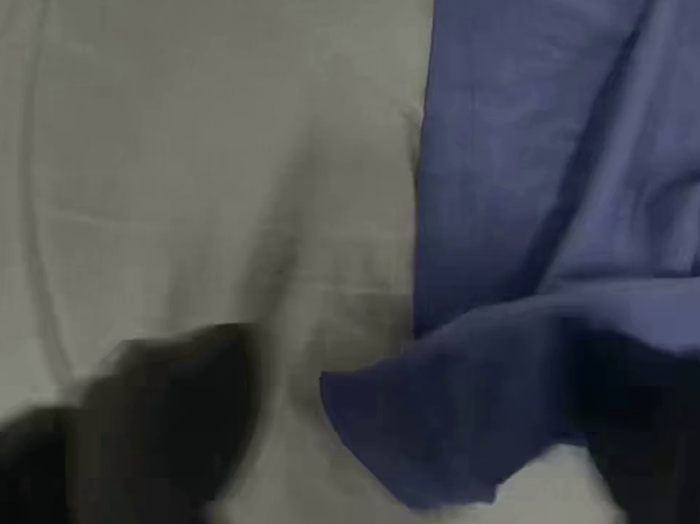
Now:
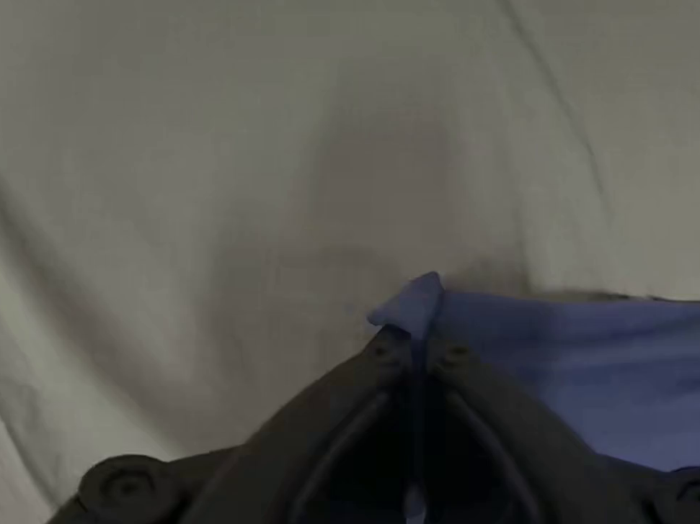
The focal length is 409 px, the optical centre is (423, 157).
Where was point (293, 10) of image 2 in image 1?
out of view
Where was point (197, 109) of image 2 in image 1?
out of view
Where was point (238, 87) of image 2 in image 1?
out of view
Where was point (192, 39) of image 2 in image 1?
out of view
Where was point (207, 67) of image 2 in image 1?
out of view
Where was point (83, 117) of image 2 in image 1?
out of view
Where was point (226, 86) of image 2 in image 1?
out of view
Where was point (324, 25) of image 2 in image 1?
out of view
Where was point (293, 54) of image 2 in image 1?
out of view
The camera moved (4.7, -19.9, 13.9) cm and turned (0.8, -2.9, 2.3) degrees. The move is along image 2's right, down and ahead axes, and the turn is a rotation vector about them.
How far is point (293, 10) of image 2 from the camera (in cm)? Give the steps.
In image 1: out of view, so can't triangulate
Estimated depth ~ 16.7 cm
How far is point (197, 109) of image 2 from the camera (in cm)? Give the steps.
In image 1: out of view, so can't triangulate
Estimated depth ~ 13.8 cm
